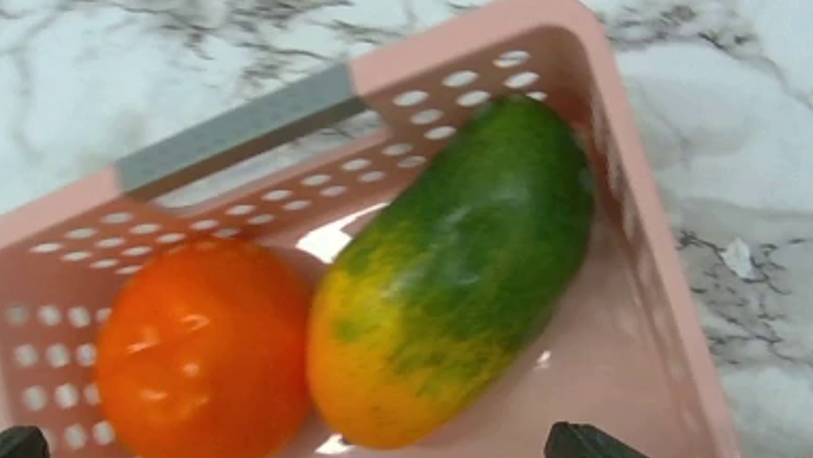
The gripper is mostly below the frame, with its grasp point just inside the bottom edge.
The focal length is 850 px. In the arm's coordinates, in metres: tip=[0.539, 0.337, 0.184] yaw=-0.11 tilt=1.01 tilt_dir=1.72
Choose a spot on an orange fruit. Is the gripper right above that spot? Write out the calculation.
Orange fruit: pixel (204, 334)
Going straight down, the gripper lands at: (479, 422)
Gap right in the image: about -0.077 m
Gap up in the image: about 0.029 m
Image right, in the arm's axes = (cos(yaw), sin(yaw)) = (cos(-0.11), sin(-0.11)) = (0.994, -0.110)
Image up, in the arm's axes = (-sin(yaw), cos(yaw)) = (0.110, 0.994)
Move = gap right * image right + gap up * image up = -0.077 * (0.994, -0.110) + 0.029 * (0.110, 0.994) = (-0.073, 0.037) m
Target = tip + move = (0.539, 0.337) + (-0.073, 0.037) = (0.466, 0.374) m
Distance to move = sqrt((-0.073)^2 + 0.037^2) = 0.082 m
Lined up (within 0.02 m)? 0.082 >= 0.02, so no
